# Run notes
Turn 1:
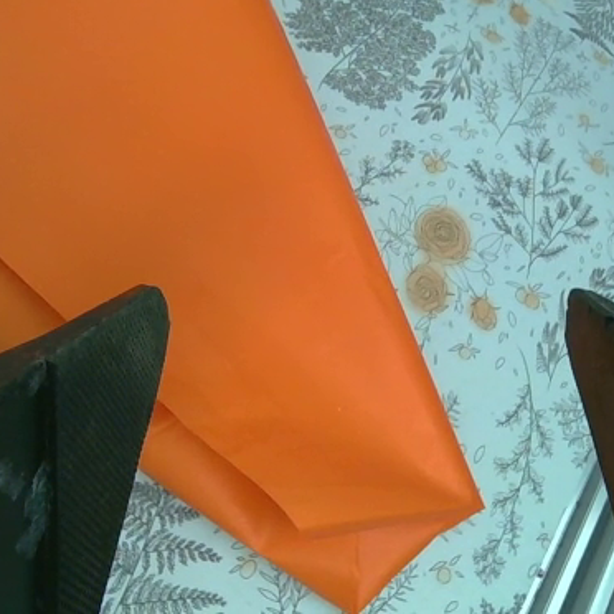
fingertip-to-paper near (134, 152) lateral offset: 0.115 m to the left.
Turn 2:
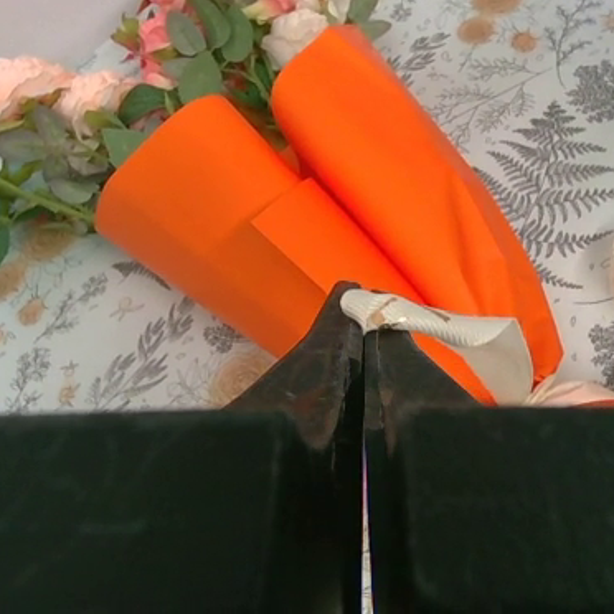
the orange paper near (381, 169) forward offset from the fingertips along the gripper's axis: 0.151 m.
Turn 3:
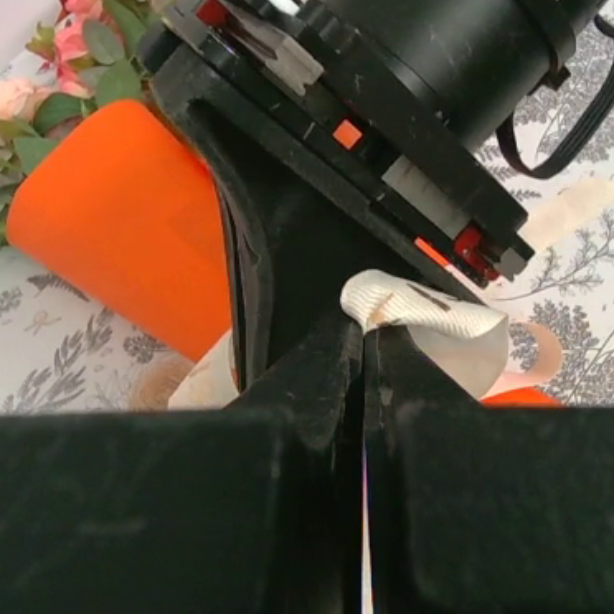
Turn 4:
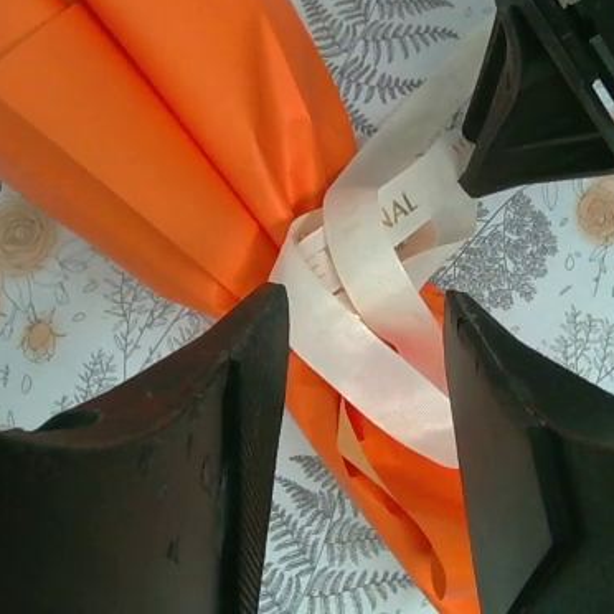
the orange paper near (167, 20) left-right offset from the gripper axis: 0.082 m to the left.
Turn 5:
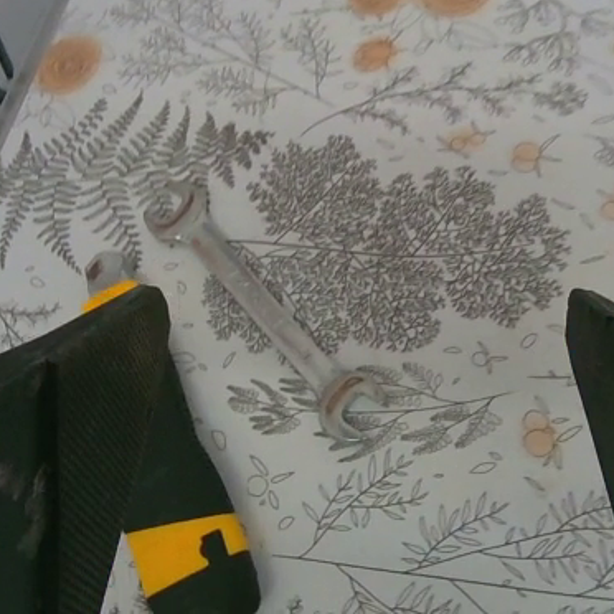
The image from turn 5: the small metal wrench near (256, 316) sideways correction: 0.045 m to the left.
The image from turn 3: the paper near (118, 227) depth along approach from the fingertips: 0.127 m.
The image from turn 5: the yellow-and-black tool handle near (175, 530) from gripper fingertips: 0.139 m.
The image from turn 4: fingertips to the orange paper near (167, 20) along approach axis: 0.150 m.
